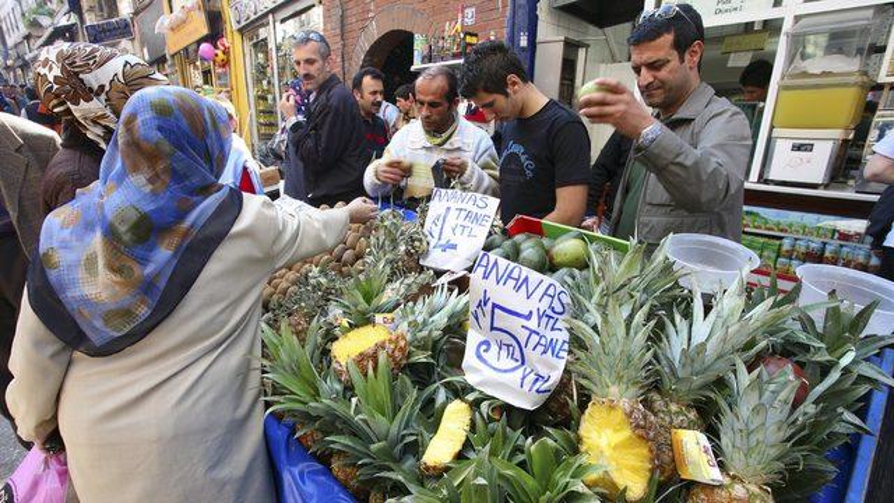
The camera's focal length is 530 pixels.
(1) Report the depth value at the pineapple located at (704, 355). No need to be exact. Spell it out.
Solution: nine hundred nine millimetres
(2) Report the depth value at the white plastic bucket located at (710, 260). No need to be exact. Spell it out.
Solution: one thousand three hundred eighty millimetres
(3) Report the depth value at the fruit crate located at (559, 231). No need to be exact. Spell it out.
Solution: one thousand four hundred ninety-five millimetres
(4) Report the depth value at the sliced pineapple located at (447, 438). No need to be exact. Spell it out.
Solution: nine hundred forty millimetres
